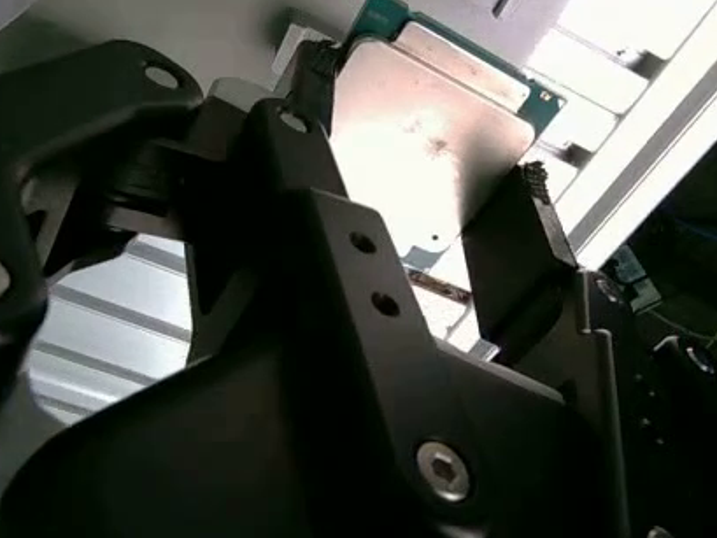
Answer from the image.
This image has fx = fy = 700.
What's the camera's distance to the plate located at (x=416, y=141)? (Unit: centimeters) 15 cm
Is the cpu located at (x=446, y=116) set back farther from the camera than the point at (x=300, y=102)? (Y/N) Y
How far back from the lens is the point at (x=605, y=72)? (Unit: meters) 0.24 m
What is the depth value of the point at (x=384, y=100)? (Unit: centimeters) 14 cm
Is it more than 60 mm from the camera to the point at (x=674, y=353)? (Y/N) Y
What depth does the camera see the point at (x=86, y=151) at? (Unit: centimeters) 9 cm
